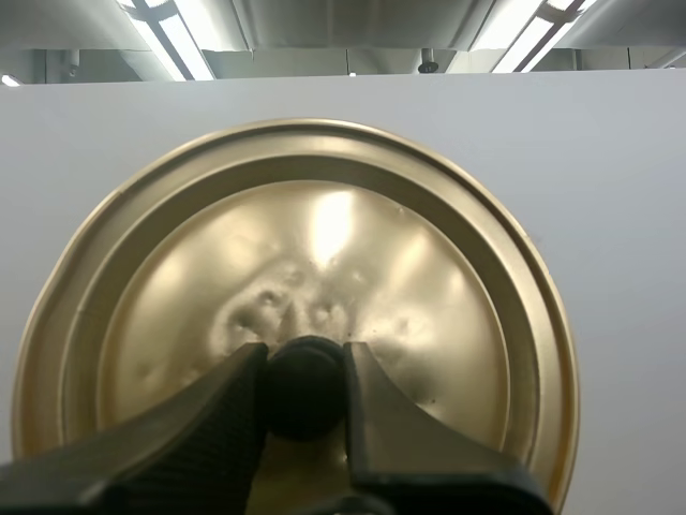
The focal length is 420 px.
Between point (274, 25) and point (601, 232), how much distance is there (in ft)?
9.483

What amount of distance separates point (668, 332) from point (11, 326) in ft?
2.095

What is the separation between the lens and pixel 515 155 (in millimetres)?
436

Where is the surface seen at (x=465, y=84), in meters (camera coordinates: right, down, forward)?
(0.124, -0.186, 0.448)

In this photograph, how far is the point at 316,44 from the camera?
2939 millimetres

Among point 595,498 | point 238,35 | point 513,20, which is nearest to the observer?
point 595,498

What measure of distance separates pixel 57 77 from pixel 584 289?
3570mm

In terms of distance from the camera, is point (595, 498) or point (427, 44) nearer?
point (595, 498)

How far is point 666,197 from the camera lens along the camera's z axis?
17.02 inches

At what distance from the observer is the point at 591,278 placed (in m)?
0.418

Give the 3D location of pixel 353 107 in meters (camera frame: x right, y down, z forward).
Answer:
(0.002, -0.156, 0.437)

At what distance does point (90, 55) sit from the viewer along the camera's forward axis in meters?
2.899

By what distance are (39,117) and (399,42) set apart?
280.3 cm

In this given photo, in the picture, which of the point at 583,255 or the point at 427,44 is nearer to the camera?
the point at 583,255

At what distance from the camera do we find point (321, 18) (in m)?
2.648

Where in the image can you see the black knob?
[306, 392]

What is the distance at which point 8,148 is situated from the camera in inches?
16.21

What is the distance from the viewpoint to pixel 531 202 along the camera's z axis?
1.404ft
